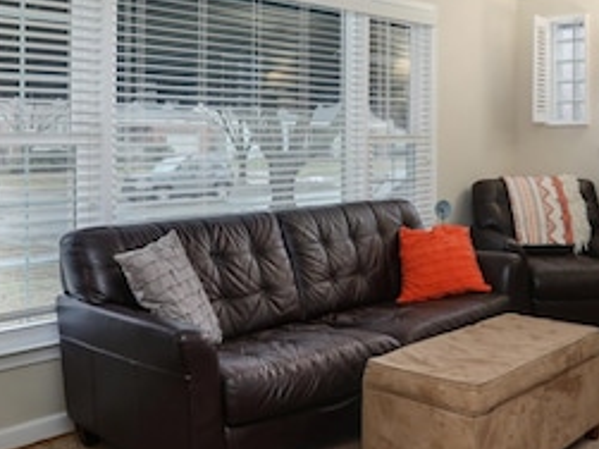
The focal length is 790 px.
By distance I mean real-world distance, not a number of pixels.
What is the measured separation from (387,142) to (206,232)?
182cm

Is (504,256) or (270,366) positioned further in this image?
(504,256)

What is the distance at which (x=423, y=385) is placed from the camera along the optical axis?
9.11 ft

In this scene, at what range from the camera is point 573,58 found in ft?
18.4

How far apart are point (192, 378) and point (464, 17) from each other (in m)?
3.70

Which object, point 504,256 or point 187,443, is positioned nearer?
point 187,443

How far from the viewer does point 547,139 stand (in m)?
5.83

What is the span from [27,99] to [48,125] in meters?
0.15

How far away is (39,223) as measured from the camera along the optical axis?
349 centimetres

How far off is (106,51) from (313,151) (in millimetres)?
1447

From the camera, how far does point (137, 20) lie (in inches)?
146

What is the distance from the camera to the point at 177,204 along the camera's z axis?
3948 mm

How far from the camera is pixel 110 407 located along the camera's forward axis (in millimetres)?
3180

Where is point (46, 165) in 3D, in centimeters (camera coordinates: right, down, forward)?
(-107, -26, 347)

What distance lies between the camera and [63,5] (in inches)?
135

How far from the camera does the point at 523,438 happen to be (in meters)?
2.86

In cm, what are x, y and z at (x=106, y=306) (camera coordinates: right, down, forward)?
(-74, 31, 321)

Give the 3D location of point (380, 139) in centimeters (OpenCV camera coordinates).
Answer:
(53, -55, 501)

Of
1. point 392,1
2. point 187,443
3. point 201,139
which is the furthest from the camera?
point 392,1

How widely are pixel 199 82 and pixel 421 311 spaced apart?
159 cm

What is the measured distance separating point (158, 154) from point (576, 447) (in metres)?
2.29

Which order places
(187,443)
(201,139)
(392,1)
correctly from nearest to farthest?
(187,443) → (201,139) → (392,1)

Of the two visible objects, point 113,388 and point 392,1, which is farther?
point 392,1
